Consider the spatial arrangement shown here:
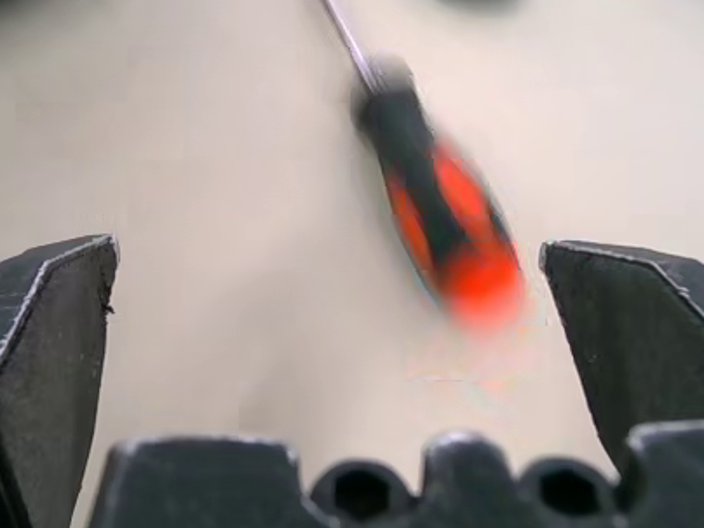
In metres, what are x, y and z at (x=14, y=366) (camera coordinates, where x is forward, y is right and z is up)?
(0.063, -0.032, -0.010)

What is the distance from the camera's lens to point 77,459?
0.08m

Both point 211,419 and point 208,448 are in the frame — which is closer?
point 208,448

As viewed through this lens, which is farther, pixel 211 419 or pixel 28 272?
pixel 211 419

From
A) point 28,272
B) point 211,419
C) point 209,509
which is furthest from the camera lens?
point 211,419

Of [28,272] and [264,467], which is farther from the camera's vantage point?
[28,272]

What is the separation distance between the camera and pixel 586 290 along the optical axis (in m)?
0.10

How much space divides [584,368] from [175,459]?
0.07 m

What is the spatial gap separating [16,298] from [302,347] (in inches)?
4.06

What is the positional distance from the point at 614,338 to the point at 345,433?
0.08 meters

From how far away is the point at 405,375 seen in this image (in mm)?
171

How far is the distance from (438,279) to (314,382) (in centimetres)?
5.0

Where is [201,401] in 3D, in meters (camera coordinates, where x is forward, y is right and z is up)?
(0.151, -0.033, -0.030)

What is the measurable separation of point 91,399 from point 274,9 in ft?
0.70

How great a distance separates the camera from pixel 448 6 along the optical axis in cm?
29.7

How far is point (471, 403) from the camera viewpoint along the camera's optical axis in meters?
0.17

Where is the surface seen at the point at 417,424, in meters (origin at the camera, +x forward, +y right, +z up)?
(0.163, 0.015, -0.037)

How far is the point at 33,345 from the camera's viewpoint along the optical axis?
67 mm

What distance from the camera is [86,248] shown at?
8.7cm

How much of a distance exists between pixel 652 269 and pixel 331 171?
5.56 inches

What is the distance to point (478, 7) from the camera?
0.990ft

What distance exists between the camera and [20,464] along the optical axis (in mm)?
62

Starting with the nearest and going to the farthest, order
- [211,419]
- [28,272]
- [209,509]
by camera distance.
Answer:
[209,509], [28,272], [211,419]
